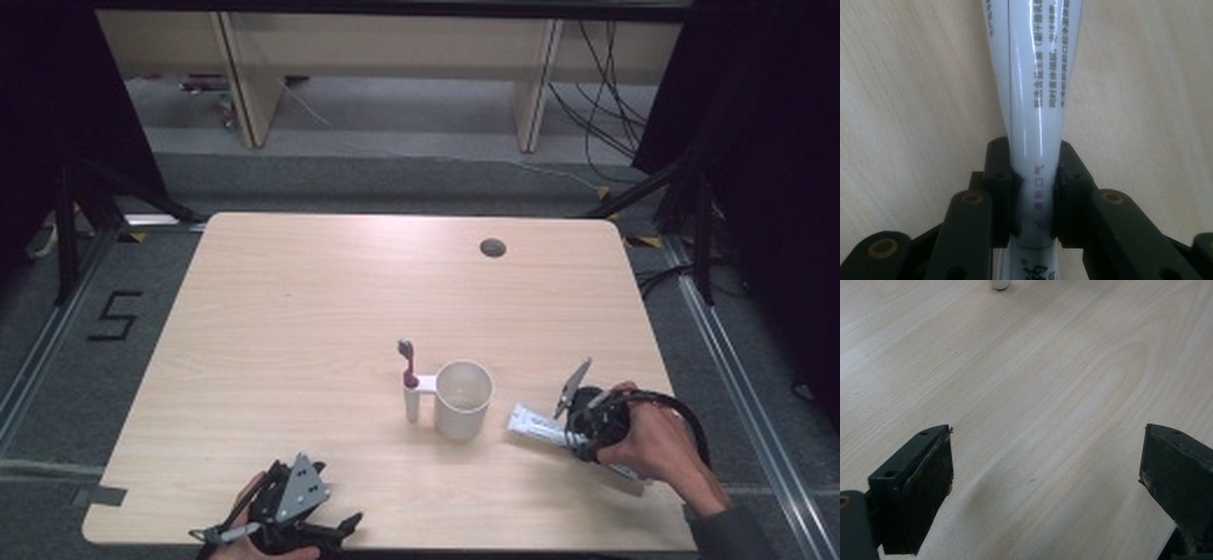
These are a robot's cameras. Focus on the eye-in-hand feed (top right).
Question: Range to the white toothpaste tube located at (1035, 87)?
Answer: 7.1 cm.

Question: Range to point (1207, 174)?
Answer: 13.4 cm.

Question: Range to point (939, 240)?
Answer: 5.2 cm.

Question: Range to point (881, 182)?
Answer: 11.1 cm.

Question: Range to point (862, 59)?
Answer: 9.8 cm.

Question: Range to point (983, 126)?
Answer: 11.3 cm.

